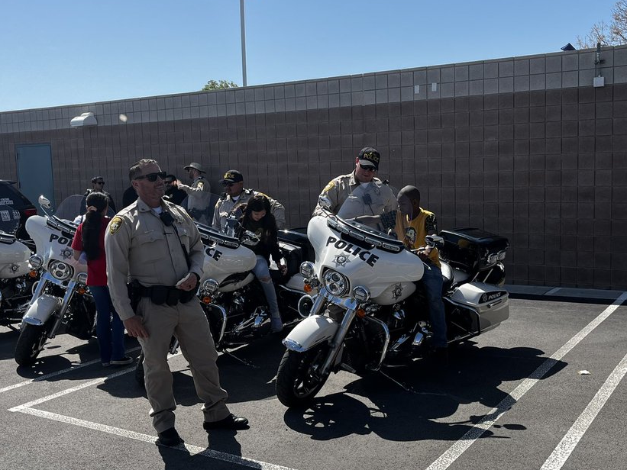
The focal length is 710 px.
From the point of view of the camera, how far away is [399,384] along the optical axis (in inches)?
238

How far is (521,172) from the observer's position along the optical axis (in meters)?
10.7

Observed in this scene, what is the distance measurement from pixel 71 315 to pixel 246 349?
1.87 m

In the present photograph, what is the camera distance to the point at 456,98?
11209 millimetres

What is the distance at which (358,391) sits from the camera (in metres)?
5.99

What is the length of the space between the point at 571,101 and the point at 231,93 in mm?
6692

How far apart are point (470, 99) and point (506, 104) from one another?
1.94 ft

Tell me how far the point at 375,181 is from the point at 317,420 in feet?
7.86

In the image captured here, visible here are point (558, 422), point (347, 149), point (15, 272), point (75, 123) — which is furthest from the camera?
point (75, 123)

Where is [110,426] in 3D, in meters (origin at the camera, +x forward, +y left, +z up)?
(5.35, 1.51, -1.43)

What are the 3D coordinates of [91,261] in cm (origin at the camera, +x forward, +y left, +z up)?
(696, 214, -25)

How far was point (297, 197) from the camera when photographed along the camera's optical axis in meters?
13.2

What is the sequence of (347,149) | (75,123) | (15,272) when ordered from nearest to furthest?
(15,272) → (347,149) → (75,123)

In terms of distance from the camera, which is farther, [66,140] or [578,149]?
[66,140]

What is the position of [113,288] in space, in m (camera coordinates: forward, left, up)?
(4.80, 1.33, -0.36)

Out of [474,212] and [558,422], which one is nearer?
[558,422]

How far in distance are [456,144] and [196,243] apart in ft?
23.0

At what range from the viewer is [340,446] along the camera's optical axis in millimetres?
4777

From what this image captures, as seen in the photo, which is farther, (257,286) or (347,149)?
(347,149)

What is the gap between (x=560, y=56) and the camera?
10.3 m

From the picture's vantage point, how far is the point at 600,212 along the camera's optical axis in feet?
33.2

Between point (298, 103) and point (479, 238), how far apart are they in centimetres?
655

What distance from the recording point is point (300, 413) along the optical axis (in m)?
5.45
